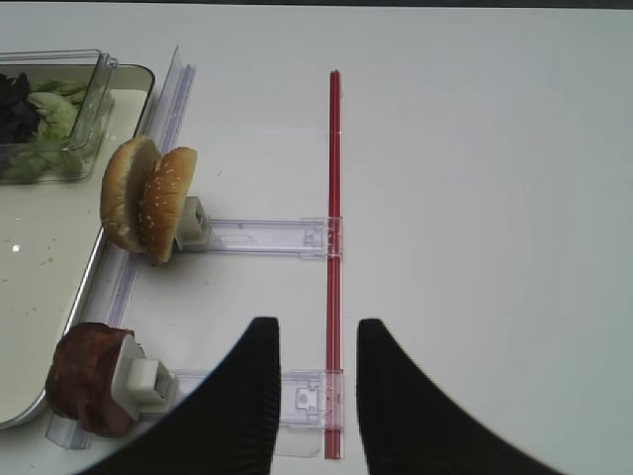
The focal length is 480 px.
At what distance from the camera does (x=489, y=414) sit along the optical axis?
0.326 meters

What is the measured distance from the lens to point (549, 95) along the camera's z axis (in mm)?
518

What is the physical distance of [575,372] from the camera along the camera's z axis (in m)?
0.343

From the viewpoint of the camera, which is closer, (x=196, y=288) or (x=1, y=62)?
(x=196, y=288)

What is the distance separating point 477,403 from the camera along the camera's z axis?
12.98 inches

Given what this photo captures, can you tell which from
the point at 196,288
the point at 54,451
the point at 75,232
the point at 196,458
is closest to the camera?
the point at 196,458

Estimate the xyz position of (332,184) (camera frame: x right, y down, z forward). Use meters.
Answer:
(0.013, -0.035, 0.445)

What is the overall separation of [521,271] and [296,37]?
0.379 m

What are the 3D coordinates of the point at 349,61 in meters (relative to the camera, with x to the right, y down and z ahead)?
(0.035, -0.184, 0.556)

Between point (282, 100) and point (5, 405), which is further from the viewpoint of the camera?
point (282, 100)

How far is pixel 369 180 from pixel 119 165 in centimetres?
21.7

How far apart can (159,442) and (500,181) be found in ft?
1.411

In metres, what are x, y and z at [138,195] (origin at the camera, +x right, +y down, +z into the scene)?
(-0.131, -0.020, 0.351)

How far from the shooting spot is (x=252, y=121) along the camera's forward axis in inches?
19.53

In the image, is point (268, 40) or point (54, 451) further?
point (268, 40)

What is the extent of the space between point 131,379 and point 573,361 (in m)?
0.299

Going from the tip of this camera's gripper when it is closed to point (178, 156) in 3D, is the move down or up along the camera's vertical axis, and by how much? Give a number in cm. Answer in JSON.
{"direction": "up", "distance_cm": 8.0}

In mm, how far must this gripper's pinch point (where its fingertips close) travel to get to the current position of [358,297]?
261

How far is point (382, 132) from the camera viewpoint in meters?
0.488

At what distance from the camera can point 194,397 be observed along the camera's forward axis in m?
0.082

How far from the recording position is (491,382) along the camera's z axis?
1.111 feet

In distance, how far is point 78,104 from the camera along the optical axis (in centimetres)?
48.4

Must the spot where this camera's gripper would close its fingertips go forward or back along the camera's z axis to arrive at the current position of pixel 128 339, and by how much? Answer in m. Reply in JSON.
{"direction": "forward", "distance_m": 0.174}

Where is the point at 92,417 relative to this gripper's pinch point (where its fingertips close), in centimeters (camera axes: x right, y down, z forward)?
(-12.6, 7.5, 15.1)

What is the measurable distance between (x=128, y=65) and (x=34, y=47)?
152 millimetres

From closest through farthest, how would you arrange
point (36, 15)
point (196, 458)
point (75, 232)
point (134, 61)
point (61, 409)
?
point (196, 458) < point (61, 409) < point (75, 232) < point (134, 61) < point (36, 15)

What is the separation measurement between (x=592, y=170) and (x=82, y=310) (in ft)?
1.499
